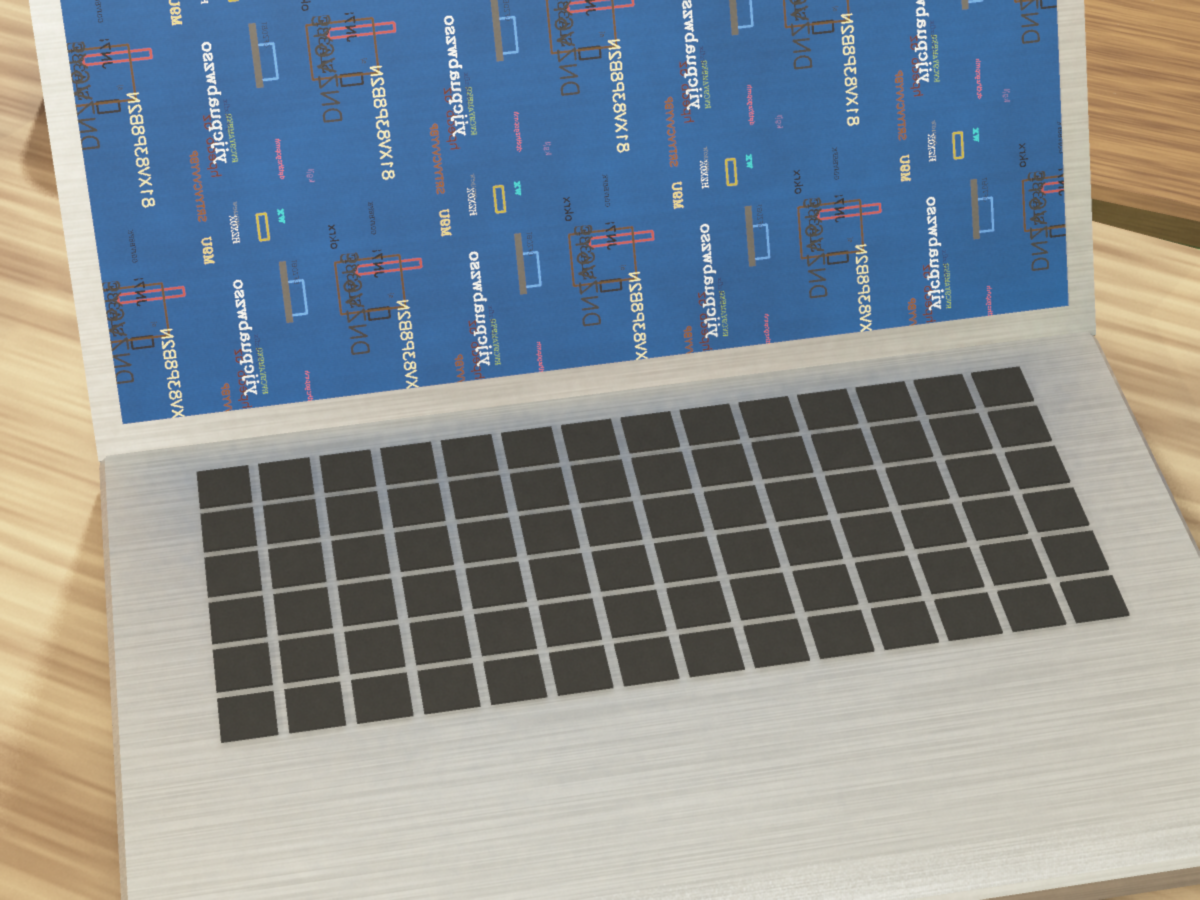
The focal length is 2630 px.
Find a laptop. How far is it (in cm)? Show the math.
Pixel: (616, 454)
Edges: (97, 450), (1150, 450)
Apparent size = 1150 - 97 = 1053 px
Real size: about 32.7 cm
Depth = focal length * real size / apparent size = 2630 * 32.7 / 1053 = 81.7 cm
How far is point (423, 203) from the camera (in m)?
0.811
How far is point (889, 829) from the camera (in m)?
0.706
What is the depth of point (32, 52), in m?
1.002
